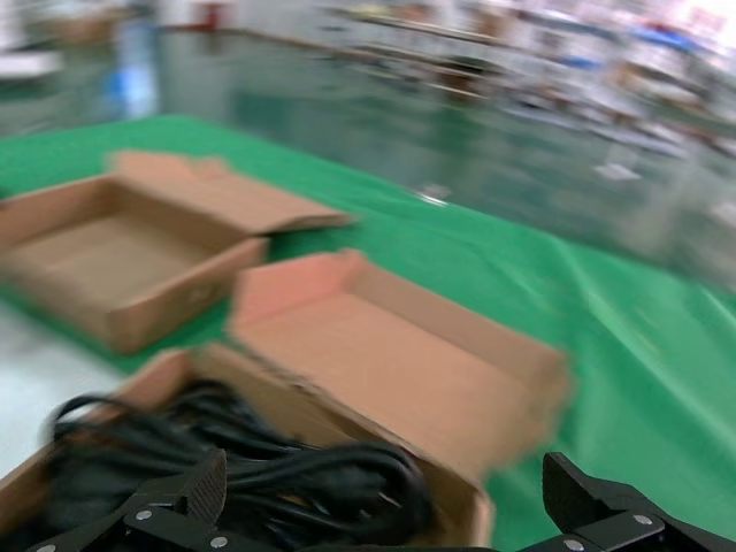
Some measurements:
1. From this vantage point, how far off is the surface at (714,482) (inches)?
About 14.0 inches from the camera.
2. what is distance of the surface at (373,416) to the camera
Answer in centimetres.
I'd estimate 31.8 centimetres.
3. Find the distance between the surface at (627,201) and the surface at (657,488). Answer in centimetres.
About 313.2 centimetres apart.
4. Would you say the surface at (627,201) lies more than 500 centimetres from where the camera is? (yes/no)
no
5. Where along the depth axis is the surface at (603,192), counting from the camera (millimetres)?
The surface at (603,192) sits about 3103 millimetres away.
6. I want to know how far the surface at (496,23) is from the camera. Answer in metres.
The camera is 4.593 metres from the surface at (496,23).
